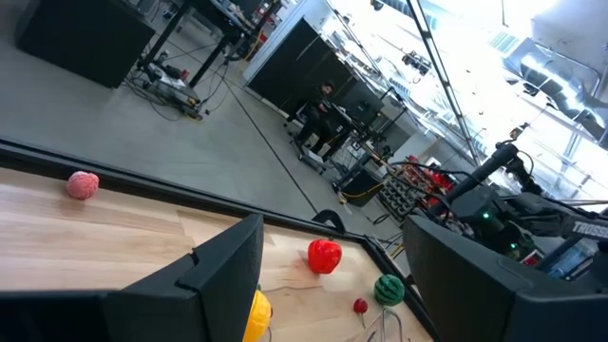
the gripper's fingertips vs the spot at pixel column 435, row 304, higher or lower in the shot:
higher
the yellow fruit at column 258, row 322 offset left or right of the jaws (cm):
left by 5.4
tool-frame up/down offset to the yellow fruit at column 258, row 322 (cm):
down by 16.8
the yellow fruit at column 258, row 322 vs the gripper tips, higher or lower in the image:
lower
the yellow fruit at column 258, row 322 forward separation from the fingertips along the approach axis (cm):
12.1
